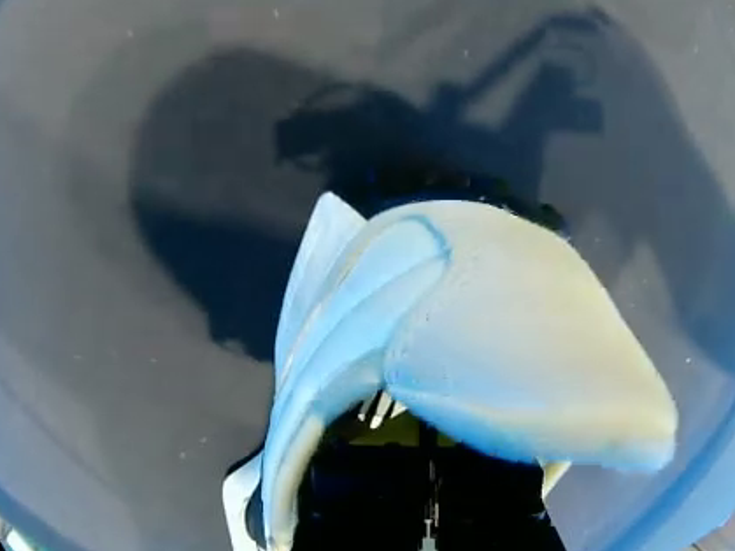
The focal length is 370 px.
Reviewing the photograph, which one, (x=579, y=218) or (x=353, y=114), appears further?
(x=579, y=218)

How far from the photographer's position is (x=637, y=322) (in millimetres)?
174

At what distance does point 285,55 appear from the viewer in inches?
4.82

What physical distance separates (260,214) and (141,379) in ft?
0.339

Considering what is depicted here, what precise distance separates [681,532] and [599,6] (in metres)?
0.714

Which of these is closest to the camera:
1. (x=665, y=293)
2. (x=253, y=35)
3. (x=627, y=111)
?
(x=253, y=35)

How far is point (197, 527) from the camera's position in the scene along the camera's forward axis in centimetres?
18.3

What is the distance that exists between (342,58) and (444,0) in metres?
0.050

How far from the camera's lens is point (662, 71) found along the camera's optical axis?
0.133 m

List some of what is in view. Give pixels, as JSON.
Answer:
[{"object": "white heel collar", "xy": [441, 337]}]

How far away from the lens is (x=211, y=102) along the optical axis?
125mm

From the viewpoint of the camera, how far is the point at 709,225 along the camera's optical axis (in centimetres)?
16.3

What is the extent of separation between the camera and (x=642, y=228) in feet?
0.517

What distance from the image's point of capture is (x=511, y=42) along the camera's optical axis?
12.7 cm

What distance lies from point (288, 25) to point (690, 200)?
0.773 feet

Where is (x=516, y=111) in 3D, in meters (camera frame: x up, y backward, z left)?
(0.070, -0.136, -0.061)

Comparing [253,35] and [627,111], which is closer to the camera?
[253,35]

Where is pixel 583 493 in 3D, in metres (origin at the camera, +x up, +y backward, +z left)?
(-0.175, -0.215, -0.160)
